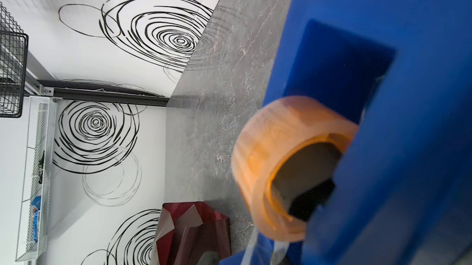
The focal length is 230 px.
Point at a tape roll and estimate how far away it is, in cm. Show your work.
Location: (294, 124)
Edges: (254, 221), (314, 100)
Size in pixels = √((314 − 254)² + (221 − 100)²) = 135 px
Real size ≈ 4.0 cm
Distance = focal length × real size ÷ size in pixels = 230 × 4.0 ÷ 135 = 6.8 cm
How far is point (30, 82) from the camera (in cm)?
70.3
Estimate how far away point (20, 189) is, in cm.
73.9
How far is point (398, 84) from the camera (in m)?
0.044
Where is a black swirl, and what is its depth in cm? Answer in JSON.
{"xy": [97, 128], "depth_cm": 86.1}
